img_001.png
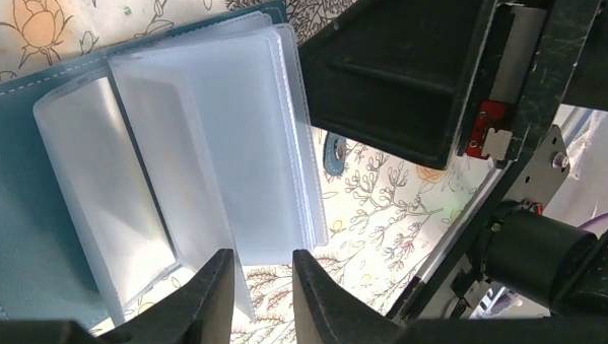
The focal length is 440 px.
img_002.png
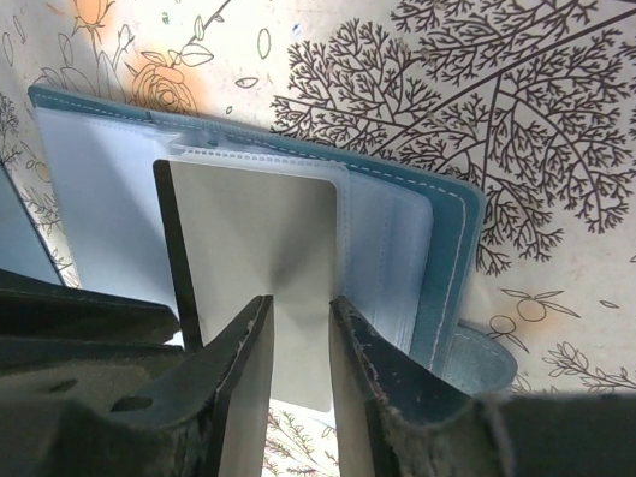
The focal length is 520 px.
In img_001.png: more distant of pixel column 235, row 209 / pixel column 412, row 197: Pixel column 412, row 197
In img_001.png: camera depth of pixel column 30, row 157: 15.3cm
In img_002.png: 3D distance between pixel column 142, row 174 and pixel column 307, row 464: 13.3cm
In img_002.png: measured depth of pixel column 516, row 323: 13.1cm
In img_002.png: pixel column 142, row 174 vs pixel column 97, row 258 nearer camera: Pixel column 142, row 174
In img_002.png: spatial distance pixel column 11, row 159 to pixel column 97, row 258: 6.9cm
